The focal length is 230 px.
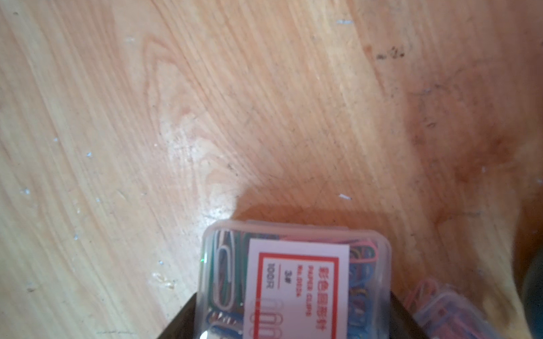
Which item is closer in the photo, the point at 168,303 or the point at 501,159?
the point at 501,159

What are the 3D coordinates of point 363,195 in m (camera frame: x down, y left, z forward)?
(0.011, -0.042, 0.098)

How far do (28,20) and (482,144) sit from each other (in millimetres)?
200

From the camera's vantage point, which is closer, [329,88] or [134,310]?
[329,88]

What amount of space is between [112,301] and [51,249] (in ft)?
0.123

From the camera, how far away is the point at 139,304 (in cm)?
12.0

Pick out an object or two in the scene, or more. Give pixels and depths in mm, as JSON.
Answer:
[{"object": "counter", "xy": [281, 100], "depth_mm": 97}]

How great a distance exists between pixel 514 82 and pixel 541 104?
1.5 cm

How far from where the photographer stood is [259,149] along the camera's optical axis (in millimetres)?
101

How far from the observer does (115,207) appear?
114 mm

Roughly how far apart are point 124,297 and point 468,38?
192mm

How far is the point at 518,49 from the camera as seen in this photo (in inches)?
3.24

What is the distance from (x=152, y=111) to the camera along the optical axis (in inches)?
4.16

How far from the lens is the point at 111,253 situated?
118mm

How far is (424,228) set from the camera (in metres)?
0.096

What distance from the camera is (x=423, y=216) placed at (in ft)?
0.314

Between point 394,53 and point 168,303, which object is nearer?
point 394,53

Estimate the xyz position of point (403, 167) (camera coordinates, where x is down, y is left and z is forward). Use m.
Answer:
(-0.001, -0.058, 0.094)
